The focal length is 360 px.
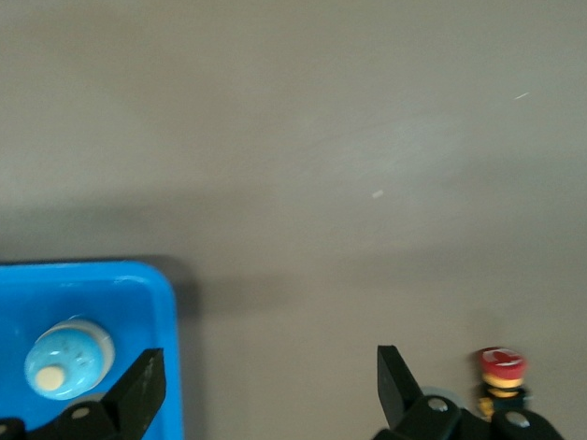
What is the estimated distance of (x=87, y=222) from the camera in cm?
31.8

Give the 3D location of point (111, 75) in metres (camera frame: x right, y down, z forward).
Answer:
(-0.155, -0.124, 0.307)

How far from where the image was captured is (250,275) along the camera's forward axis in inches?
13.25

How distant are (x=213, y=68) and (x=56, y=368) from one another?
0.918 feet

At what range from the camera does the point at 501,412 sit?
0.100 m

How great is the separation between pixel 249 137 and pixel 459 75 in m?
0.204

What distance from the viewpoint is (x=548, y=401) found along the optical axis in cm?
38.0

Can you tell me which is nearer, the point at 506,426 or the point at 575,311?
the point at 506,426

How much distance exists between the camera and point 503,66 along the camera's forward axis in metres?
0.338

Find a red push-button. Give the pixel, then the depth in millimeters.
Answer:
[500,369], 339 millimeters

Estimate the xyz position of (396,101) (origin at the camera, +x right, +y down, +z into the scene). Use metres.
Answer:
(0.095, -0.109, 0.332)

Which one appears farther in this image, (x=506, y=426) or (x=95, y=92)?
(x=95, y=92)

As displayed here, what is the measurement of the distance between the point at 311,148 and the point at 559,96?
0.812 ft

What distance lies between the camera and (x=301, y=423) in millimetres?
357

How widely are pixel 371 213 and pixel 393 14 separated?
7.10 inches

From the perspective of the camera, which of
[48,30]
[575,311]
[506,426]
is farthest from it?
[575,311]

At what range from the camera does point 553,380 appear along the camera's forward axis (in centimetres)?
37.9

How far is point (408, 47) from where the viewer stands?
12.90 inches
